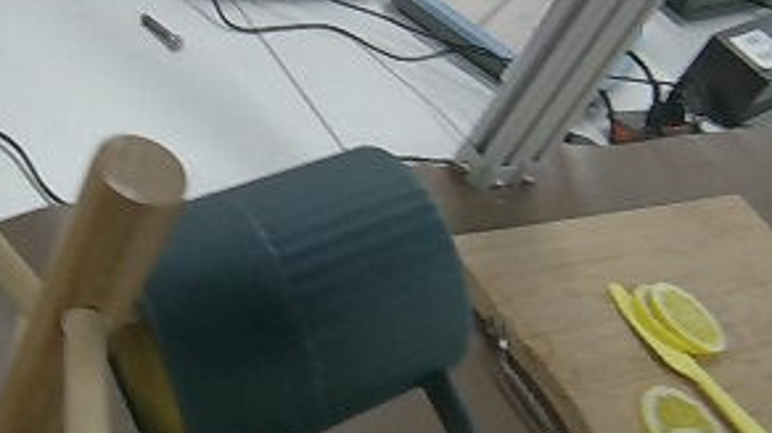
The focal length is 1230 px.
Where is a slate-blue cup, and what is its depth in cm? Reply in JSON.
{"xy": [305, 294], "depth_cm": 33.5}
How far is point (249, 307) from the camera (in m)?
0.330
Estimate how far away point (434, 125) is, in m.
1.105
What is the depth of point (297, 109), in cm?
104.1
